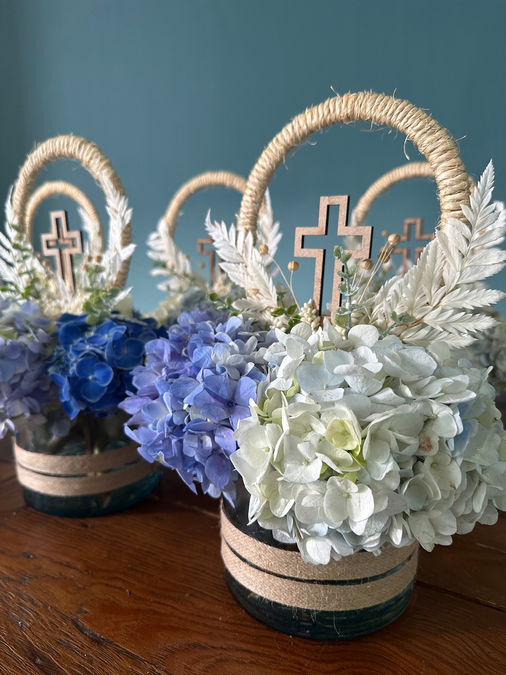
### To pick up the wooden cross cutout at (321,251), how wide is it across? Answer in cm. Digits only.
5.1

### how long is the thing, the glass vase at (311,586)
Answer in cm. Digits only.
11.2

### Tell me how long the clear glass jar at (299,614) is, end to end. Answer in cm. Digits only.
11.6

